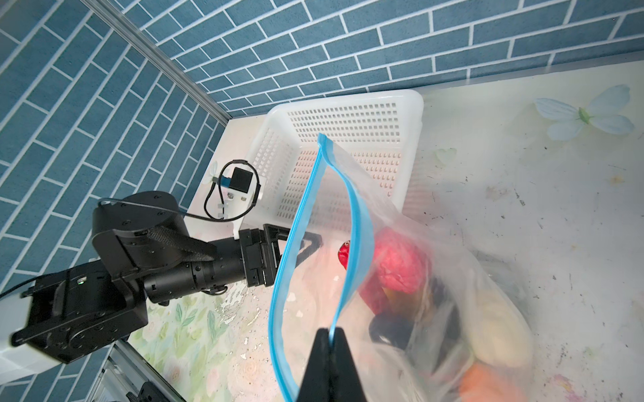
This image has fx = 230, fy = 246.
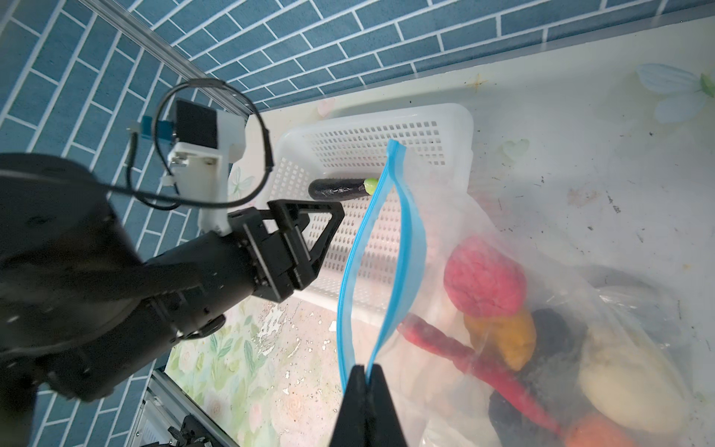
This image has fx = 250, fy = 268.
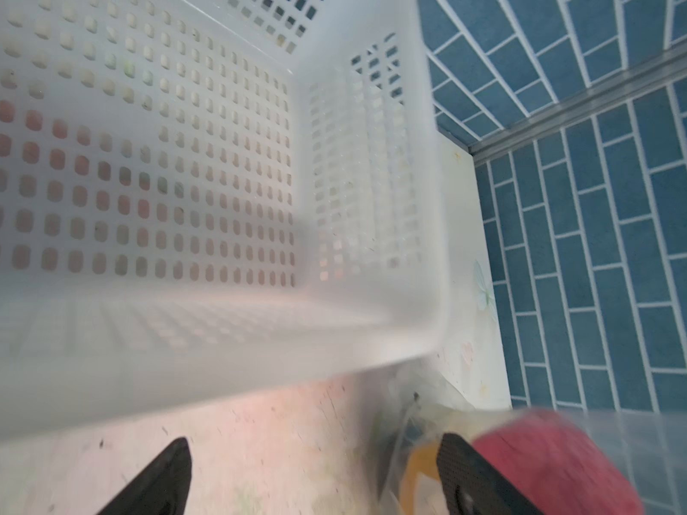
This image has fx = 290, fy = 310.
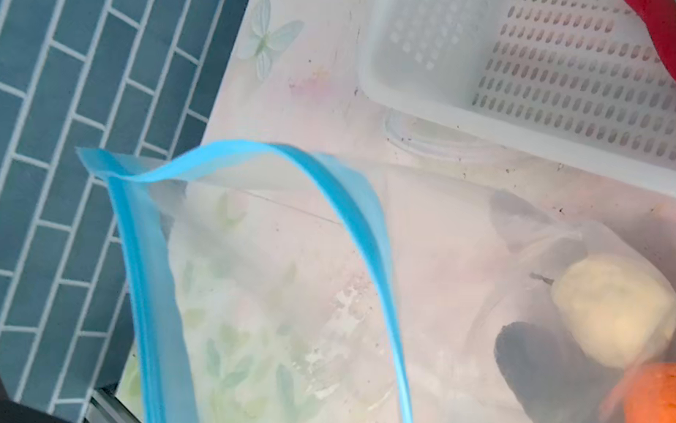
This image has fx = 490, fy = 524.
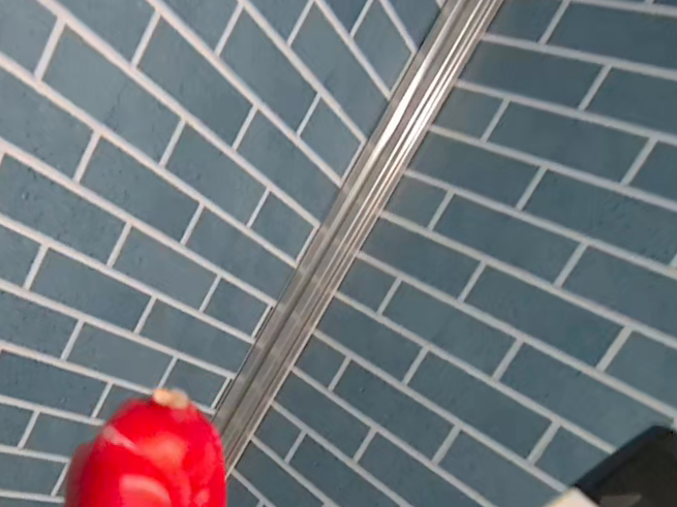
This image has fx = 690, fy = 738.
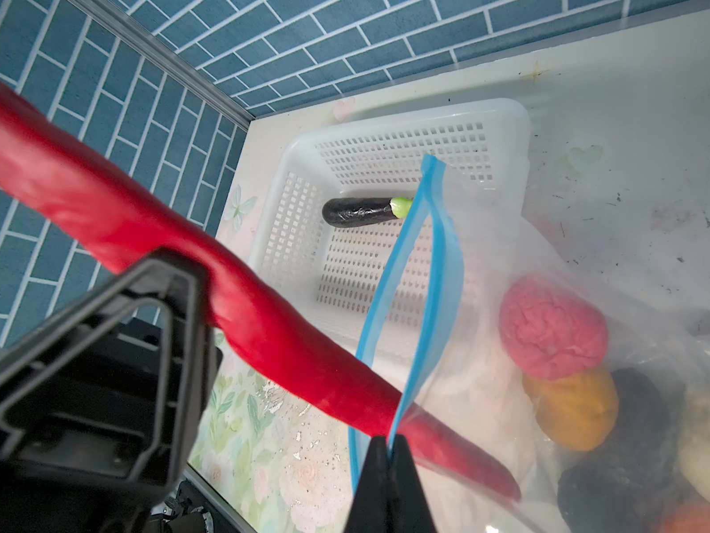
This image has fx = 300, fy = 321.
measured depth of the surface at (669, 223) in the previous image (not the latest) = 63.8 cm.
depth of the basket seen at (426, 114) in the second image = 33.6 cm.
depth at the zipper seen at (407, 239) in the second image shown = 11.4 cm.
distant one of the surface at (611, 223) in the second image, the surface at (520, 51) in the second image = The surface at (520, 51) in the second image.
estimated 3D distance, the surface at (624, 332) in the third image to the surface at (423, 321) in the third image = 53.1 cm.
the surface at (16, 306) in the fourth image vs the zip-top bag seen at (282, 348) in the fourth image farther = The surface at (16, 306) in the fourth image.
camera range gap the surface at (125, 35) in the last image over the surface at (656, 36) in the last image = 33.1 cm.
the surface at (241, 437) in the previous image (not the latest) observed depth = 73.1 cm.
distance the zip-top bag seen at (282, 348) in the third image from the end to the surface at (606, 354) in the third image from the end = 35.7 cm.
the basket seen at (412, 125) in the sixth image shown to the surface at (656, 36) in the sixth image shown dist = 28.0 cm.
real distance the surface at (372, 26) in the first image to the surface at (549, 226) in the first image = 43.3 cm.
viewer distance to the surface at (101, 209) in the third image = 14.6 cm.
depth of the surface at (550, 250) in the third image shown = 58.4 cm.
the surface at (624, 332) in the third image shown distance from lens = 50.9 cm.
